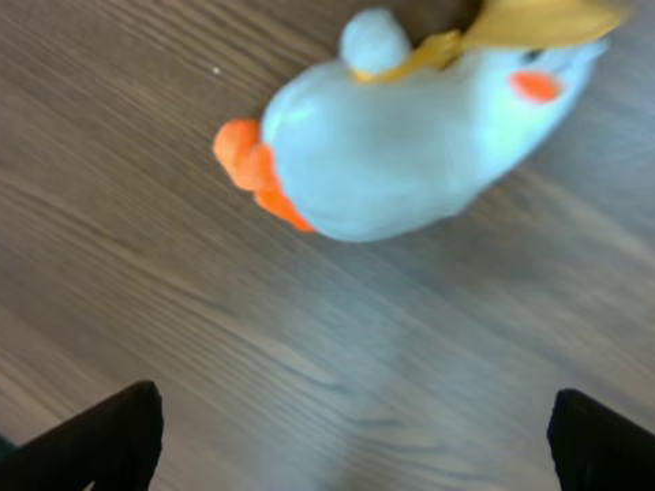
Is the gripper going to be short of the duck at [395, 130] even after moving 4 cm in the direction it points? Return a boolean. True
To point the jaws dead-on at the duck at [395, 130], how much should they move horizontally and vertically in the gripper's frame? The gripper should go 1.3 cm right and 4.2 cm up.
